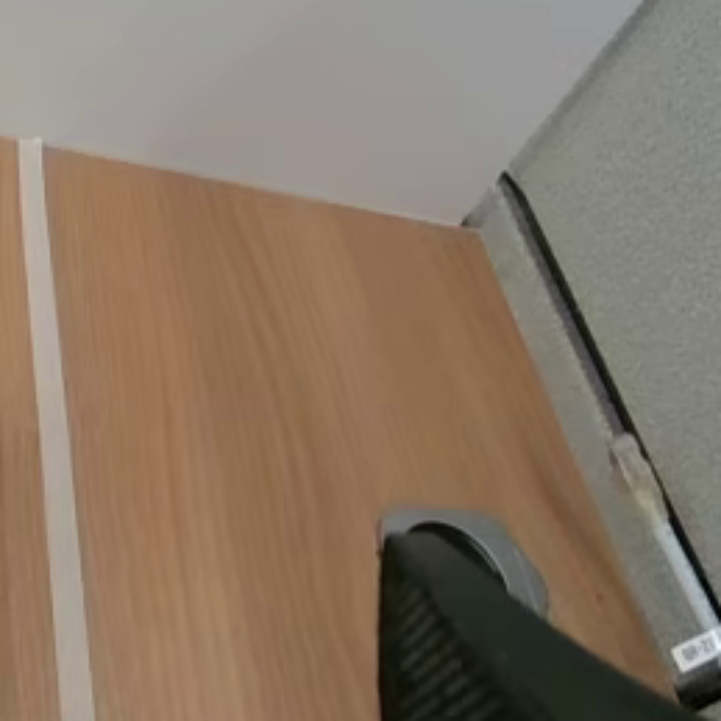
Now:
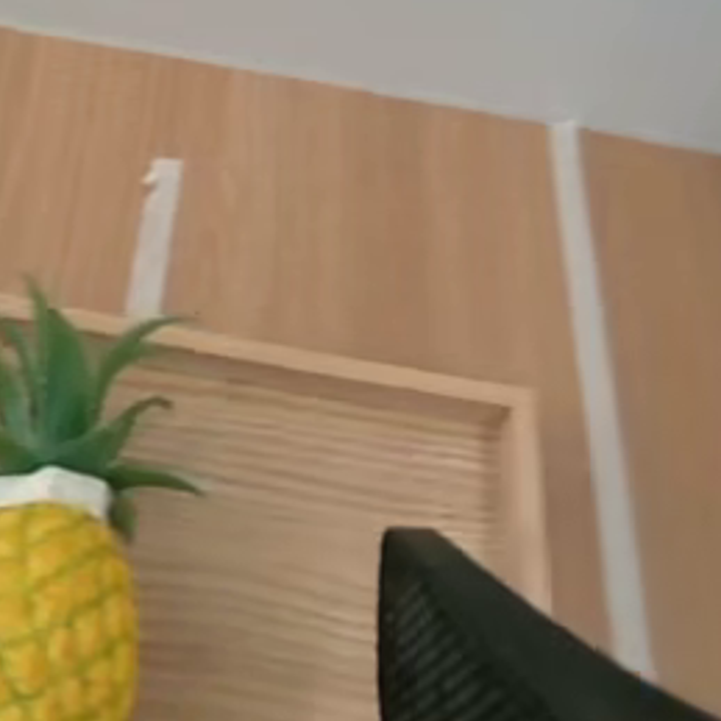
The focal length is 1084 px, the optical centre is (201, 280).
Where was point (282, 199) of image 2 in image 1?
out of view
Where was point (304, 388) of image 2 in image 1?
out of view
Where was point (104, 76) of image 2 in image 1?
out of view
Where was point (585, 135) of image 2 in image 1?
[50, 150]
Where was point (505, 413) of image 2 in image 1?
out of view
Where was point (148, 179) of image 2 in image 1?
out of view
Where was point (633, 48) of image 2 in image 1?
[80, 75]
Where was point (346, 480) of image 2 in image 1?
out of view
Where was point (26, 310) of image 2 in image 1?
out of view
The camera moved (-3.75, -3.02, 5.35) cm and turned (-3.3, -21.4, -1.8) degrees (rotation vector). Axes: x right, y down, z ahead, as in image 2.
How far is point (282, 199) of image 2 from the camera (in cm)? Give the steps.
In image 1: out of view, so can't triangulate
Estimated depth ≈ 41.1 cm
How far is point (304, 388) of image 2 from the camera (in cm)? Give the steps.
In image 1: out of view, so can't triangulate
Estimated depth ≈ 34.8 cm
